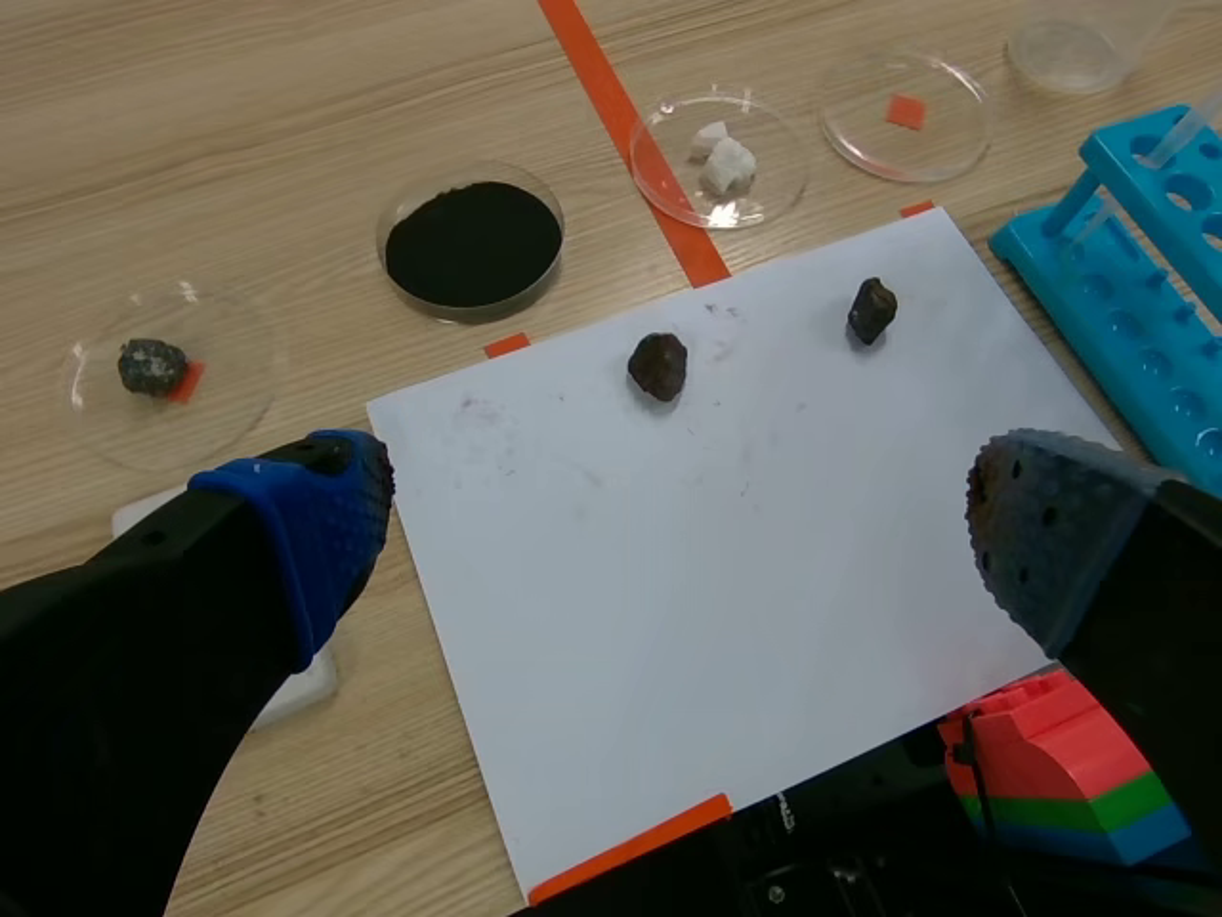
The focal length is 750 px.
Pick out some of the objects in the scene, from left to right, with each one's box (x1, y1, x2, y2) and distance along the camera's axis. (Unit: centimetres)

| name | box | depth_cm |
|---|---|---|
| petri dish | [65, 281, 283, 472] | 33.7 |
| white plastic object | [113, 487, 338, 732] | 27.0 |
| dark gray rock | [118, 338, 187, 397] | 31.6 |
| white paper sheet | [369, 210, 1113, 892] | 30.4 |
| black powder | [384, 181, 561, 308] | 36.1 |
| dark brown rock | [628, 332, 687, 403] | 32.0 |
| petri dish | [630, 86, 810, 229] | 38.4 |
| white rock | [689, 122, 729, 162] | 38.0 |
| white rock | [701, 138, 756, 197] | 37.1 |
| petri dish | [819, 50, 991, 183] | 40.4 |
| dark brown rock | [848, 277, 897, 346] | 33.0 |
| red green blue block | [939, 671, 1191, 865] | 23.2 |
| blue test tube rack | [991, 105, 1222, 495] | 33.0 |
| clear test tube | [1044, 88, 1222, 254] | 29.7 |

